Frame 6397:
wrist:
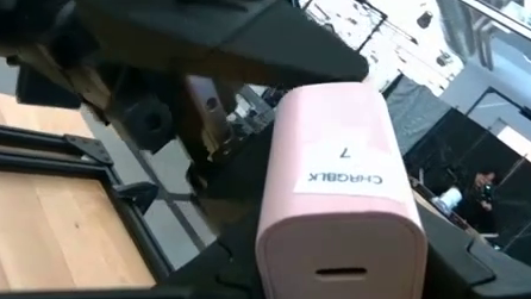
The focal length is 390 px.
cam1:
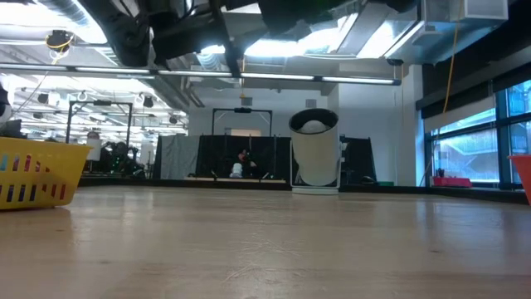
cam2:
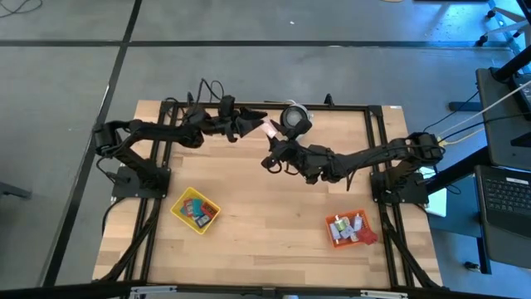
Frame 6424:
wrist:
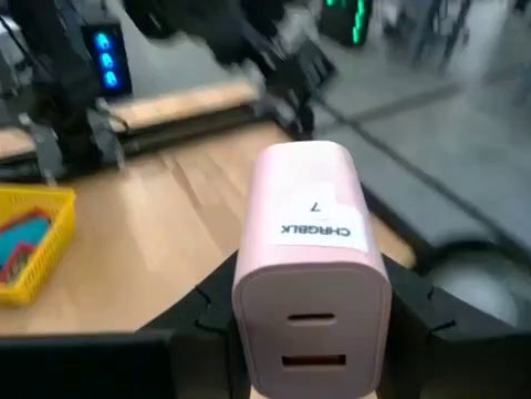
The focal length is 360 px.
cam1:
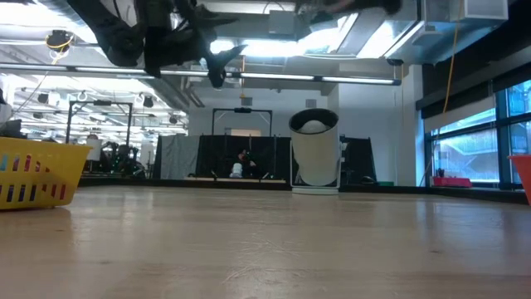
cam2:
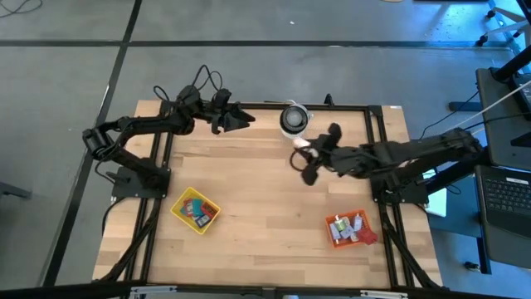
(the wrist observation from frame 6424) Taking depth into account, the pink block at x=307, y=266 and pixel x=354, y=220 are 16 mm apart.
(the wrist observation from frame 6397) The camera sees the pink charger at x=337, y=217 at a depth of 63 mm.
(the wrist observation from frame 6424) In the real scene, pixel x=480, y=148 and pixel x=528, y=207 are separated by 535 mm, point to point.
